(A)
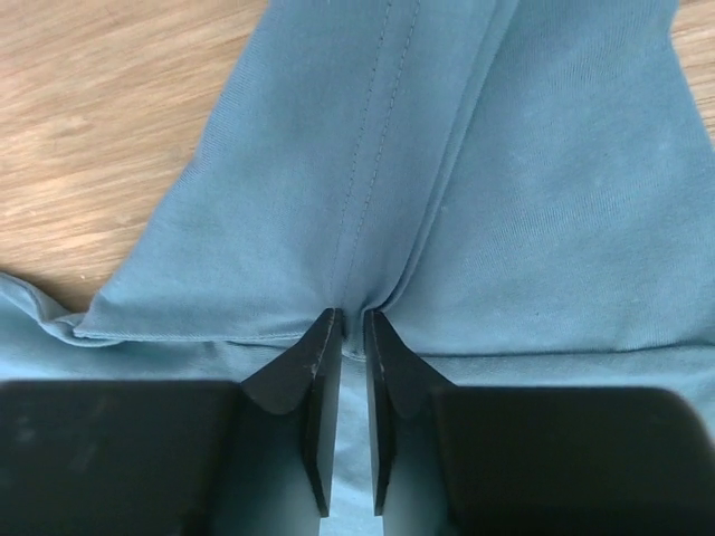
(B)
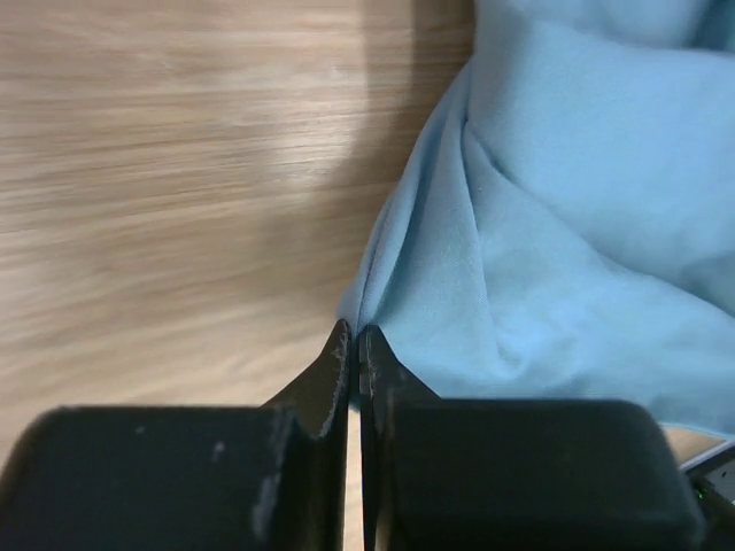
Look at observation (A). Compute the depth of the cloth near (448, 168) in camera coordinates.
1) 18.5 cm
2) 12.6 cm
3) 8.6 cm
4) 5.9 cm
2
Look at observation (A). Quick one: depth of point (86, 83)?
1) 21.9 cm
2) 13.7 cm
2
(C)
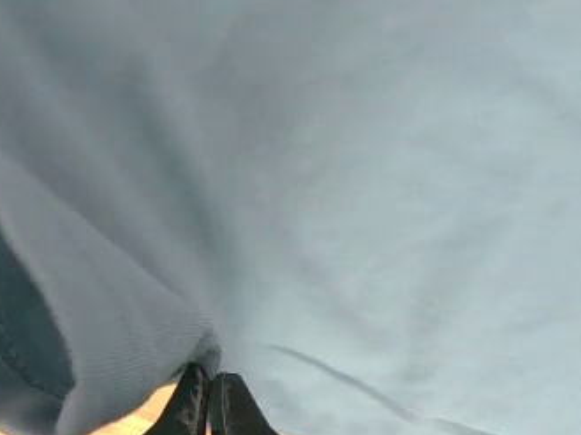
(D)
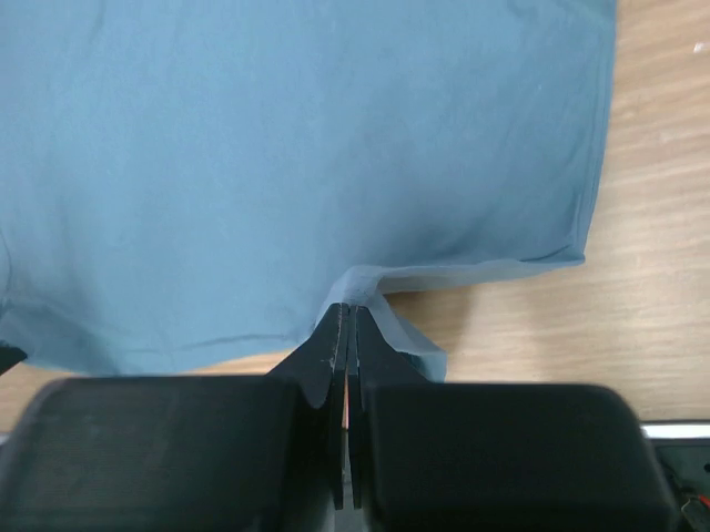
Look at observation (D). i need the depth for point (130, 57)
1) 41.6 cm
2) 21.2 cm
1
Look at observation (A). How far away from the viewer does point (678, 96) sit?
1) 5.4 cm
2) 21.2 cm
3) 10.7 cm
3
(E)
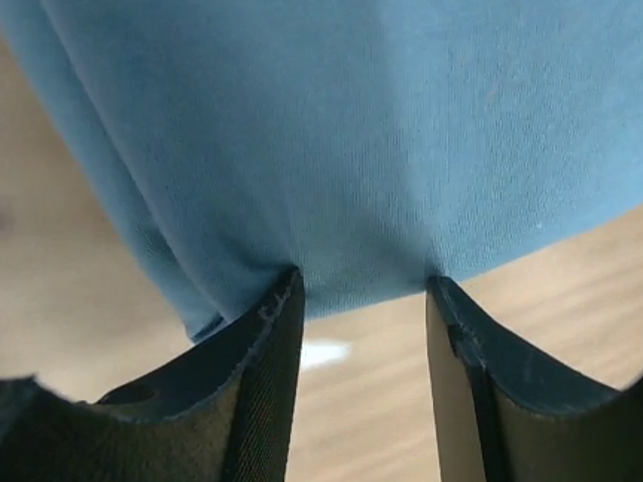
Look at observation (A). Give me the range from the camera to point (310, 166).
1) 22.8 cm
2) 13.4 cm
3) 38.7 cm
2
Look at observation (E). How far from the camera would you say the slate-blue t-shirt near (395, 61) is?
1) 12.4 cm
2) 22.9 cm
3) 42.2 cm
1
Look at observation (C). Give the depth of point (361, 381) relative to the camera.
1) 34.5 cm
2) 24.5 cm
2
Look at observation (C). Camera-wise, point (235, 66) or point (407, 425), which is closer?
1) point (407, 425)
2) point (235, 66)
2
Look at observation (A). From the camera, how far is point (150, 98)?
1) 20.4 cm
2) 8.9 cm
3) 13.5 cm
3
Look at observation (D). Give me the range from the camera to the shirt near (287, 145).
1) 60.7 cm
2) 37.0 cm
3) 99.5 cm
2
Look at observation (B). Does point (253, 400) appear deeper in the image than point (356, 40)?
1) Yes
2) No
1
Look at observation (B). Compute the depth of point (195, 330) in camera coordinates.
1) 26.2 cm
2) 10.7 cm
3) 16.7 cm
3
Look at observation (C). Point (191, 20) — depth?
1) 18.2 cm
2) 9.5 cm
1
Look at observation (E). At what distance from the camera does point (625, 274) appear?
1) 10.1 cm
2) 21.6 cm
2
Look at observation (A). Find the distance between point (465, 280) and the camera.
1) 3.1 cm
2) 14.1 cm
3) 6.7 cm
2
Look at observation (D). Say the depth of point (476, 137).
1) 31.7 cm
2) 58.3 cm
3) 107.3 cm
1
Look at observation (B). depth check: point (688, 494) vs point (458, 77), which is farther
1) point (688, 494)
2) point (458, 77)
2
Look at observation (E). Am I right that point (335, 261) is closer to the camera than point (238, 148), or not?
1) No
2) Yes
1
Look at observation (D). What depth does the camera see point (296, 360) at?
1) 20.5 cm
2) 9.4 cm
2
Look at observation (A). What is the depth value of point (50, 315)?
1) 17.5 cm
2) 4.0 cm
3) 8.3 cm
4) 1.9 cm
1
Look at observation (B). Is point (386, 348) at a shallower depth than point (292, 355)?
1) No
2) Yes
2
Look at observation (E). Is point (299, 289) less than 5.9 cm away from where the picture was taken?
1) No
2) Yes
1
